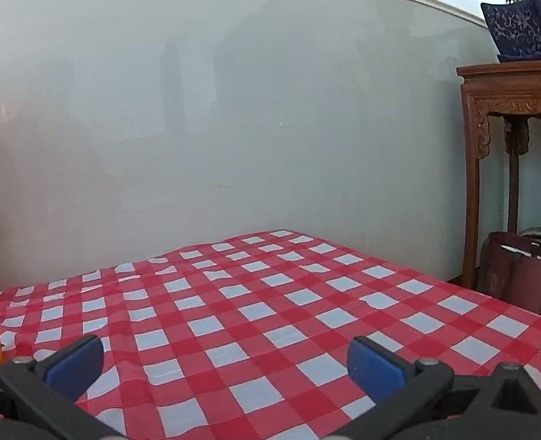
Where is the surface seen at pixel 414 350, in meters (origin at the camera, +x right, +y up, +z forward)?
(0.116, -0.099, 0.269)

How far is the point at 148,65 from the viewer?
0.566 metres

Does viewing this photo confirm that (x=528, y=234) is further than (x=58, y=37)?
Yes

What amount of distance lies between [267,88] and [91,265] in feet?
1.444

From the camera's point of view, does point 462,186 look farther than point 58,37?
Yes

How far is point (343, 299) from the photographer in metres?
0.380

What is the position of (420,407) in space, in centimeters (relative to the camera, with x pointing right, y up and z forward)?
(3.3, -3.8, 6.8)

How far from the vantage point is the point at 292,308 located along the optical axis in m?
0.373

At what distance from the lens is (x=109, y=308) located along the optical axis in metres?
0.403

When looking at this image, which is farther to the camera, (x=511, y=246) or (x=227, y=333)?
(x=511, y=246)

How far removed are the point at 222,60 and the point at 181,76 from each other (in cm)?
8.2

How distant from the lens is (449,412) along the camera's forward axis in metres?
0.078

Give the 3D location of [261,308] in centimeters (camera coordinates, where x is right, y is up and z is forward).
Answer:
(-0.9, -9.0, 37.9)

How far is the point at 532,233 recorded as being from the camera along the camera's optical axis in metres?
0.895

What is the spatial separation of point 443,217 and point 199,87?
2.316ft

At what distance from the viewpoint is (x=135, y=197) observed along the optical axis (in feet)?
1.916

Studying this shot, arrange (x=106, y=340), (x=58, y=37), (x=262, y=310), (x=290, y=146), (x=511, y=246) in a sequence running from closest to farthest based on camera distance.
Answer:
(x=106, y=340) → (x=262, y=310) → (x=58, y=37) → (x=290, y=146) → (x=511, y=246)

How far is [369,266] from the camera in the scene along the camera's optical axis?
0.465 meters

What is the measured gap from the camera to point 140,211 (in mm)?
591

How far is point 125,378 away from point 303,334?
6.09 inches

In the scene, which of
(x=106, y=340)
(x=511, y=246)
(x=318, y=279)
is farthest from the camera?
(x=511, y=246)

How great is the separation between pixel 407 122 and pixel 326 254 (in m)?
0.490

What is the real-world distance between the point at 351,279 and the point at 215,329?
17.4 cm
